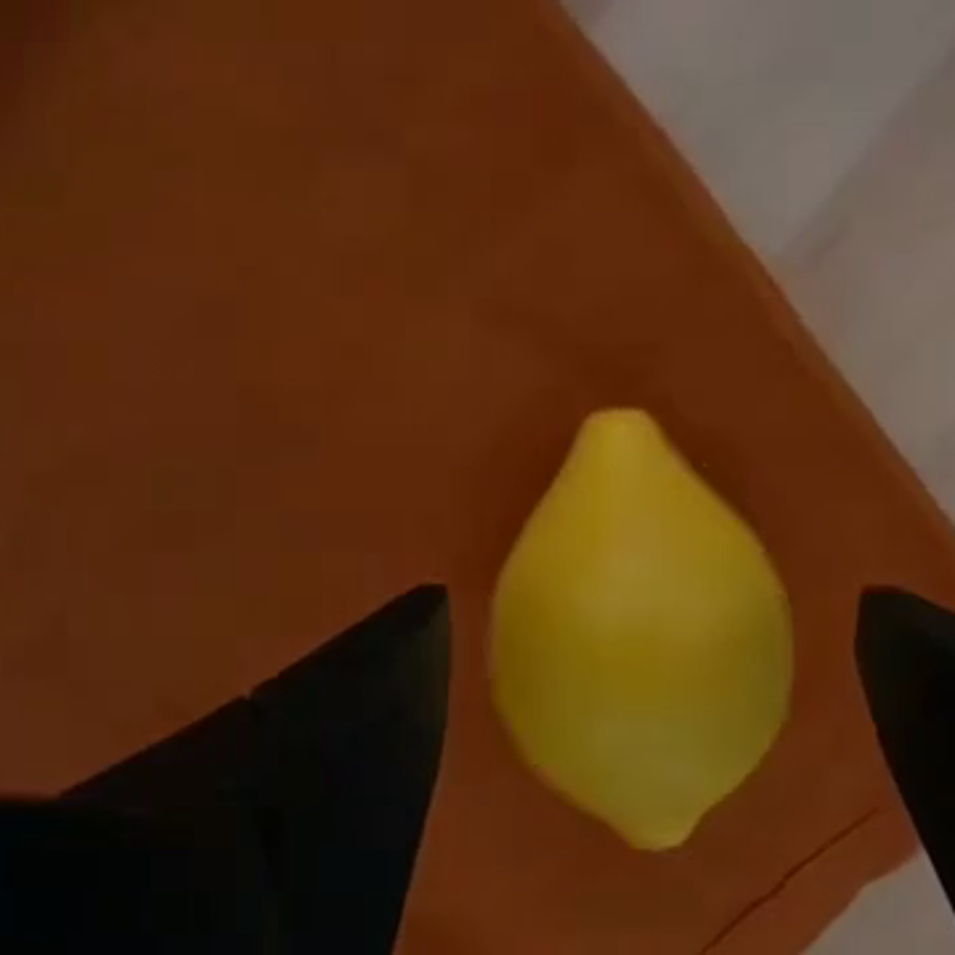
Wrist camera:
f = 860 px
What is the forward (approach-axis) distance from the jaw tips to the yellow lemon? Answer: 0.013 m
